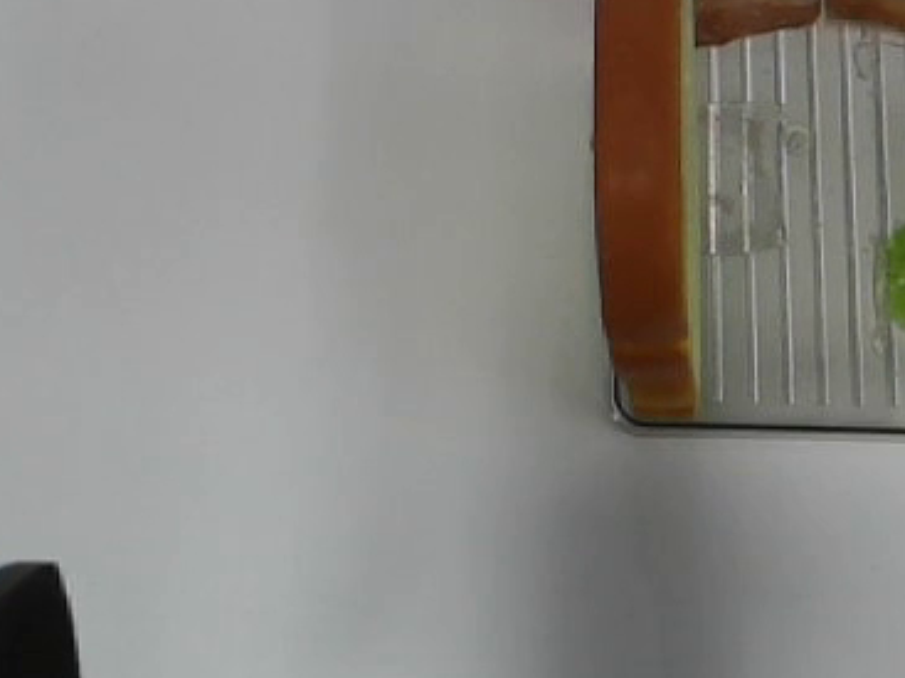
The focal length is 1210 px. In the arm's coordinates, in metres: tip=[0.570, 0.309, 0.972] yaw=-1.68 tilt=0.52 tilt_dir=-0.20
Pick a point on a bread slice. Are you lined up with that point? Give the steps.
Bread slice: at (647, 104)
Where the gripper would land: (468, 553)
Error right in the image: about 0.033 m
Error up in the image: about 0.097 m
Image right, in the arm's axes = (cos(yaw), sin(yaw)) = (cos(-1.68), sin(-1.68)) = (-0.109, -0.994)
Image up, in the arm's axes = (-sin(yaw), cos(yaw)) = (0.994, -0.109)
Move = error right * image right + error up * image up = 0.033 * (-0.109, -0.994) + 0.097 * (0.994, -0.109) = (0.093, -0.043) m
Goal = tip + move = (0.570, 0.309) + (0.093, -0.043) = (0.663, 0.266) m
Distance to move = sqrt(0.093^2 + (-0.043)^2) = 0.102 m
Lined up (within 0.02 m)? 0.102 >= 0.02, so no
